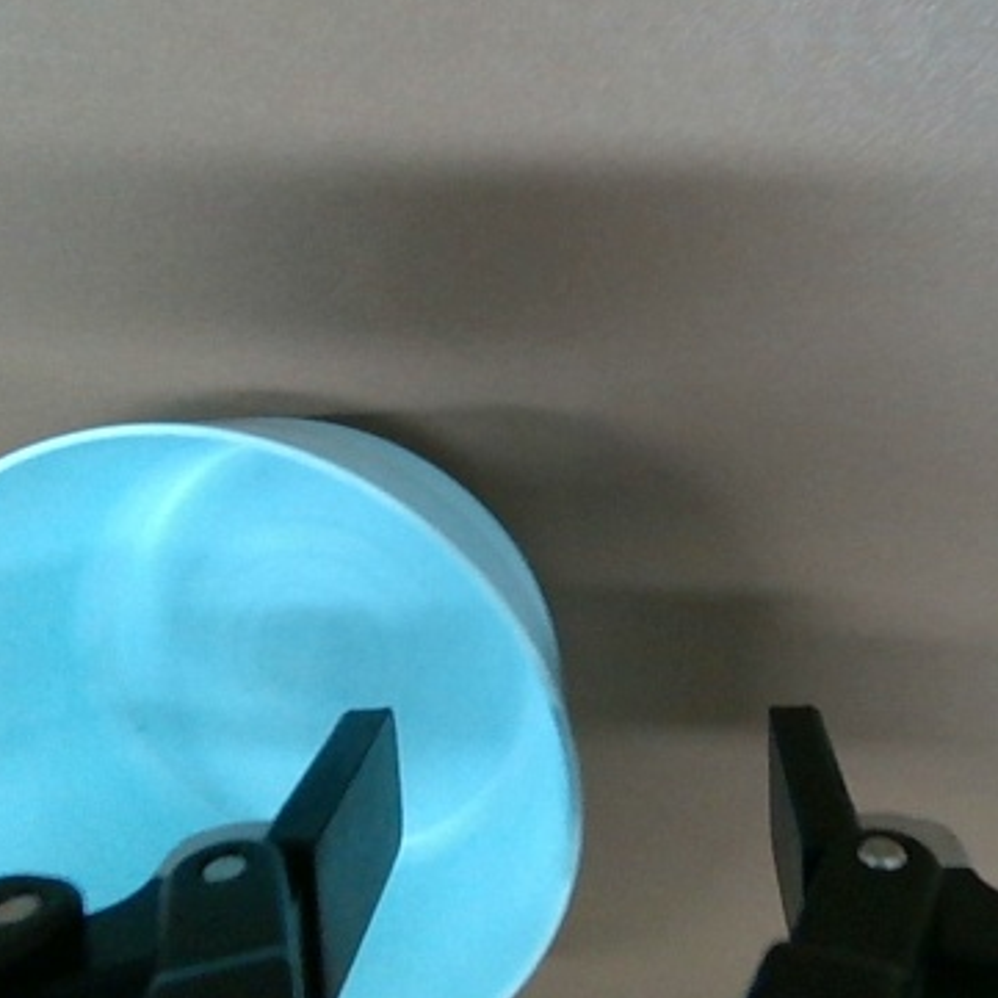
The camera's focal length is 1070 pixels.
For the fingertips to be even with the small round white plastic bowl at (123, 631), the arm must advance 3.5 centimeters.
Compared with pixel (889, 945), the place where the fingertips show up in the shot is higher.
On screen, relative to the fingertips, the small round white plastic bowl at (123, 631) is higher.
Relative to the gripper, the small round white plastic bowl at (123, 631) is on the left.
